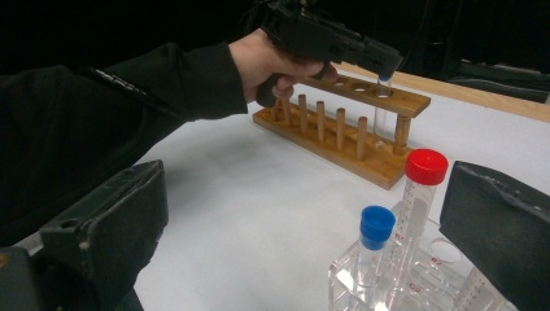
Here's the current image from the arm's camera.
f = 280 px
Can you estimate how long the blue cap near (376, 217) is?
0.9 inches.
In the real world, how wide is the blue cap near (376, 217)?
0.6 inches.
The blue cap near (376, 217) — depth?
5.6 inches.
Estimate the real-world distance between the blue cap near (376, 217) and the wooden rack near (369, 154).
8.3 inches.
